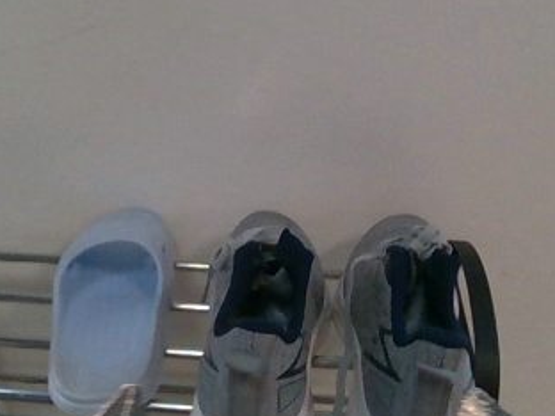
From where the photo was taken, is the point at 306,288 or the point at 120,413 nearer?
the point at 120,413

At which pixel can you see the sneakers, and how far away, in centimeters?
[257,358], 40.0 centimeters

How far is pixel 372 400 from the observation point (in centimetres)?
43.0

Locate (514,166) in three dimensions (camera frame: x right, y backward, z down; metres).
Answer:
(0.196, -0.598, -0.034)

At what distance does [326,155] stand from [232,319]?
0.677 feet

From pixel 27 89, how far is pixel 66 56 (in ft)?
0.159

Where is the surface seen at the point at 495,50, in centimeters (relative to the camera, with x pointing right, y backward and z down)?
(16.4, -54.9, -11.8)

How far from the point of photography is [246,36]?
55.0 centimetres

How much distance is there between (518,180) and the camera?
605mm

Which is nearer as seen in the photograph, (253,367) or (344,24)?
(253,367)

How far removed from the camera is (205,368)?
42.8cm

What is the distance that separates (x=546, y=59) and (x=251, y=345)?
12.91 inches

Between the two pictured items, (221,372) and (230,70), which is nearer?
(221,372)

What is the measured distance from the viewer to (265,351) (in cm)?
40.1

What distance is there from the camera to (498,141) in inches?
23.13

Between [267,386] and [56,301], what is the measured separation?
22.9 cm

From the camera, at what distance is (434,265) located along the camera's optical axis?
0.468m

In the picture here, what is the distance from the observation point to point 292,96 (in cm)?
57.5
